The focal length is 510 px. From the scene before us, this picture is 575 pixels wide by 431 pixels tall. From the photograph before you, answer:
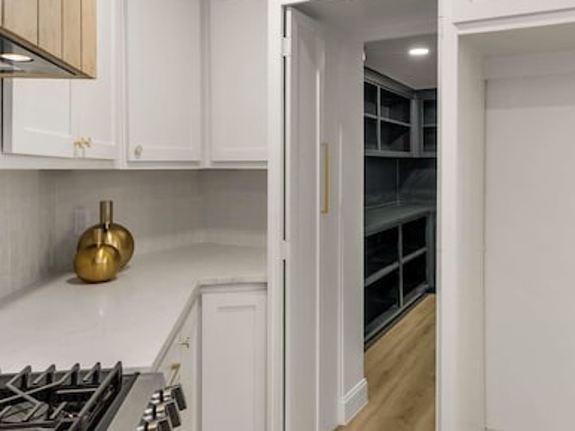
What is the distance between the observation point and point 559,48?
1.88m

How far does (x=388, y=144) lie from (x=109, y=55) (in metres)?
3.11

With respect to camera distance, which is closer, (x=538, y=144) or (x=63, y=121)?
(x=63, y=121)

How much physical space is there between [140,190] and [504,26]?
1965 millimetres

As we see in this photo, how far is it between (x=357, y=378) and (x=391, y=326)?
1.39 meters

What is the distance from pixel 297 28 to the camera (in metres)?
2.02

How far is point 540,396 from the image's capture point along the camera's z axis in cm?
215

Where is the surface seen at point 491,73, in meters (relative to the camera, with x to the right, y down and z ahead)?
(0.88, -0.61, 2.08)

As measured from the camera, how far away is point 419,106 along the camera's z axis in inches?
199

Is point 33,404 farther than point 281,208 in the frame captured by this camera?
No

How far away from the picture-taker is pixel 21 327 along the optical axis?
1655 mm

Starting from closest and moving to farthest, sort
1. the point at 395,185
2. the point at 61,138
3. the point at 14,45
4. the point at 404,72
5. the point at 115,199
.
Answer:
the point at 14,45
the point at 61,138
the point at 115,199
the point at 404,72
the point at 395,185

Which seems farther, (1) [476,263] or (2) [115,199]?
(2) [115,199]

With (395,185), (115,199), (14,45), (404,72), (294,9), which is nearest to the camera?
(14,45)

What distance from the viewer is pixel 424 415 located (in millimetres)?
2763

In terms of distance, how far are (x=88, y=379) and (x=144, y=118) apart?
1.31 metres

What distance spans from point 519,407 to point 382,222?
184cm

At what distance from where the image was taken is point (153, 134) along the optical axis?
231 cm

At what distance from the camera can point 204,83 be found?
2551 mm

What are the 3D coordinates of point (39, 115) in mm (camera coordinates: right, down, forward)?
(-689, -287, 1495)

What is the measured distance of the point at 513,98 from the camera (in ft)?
6.84

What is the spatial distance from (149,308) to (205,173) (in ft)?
4.67

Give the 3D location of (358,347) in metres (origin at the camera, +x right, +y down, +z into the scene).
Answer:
(0.40, 0.71, 2.83)
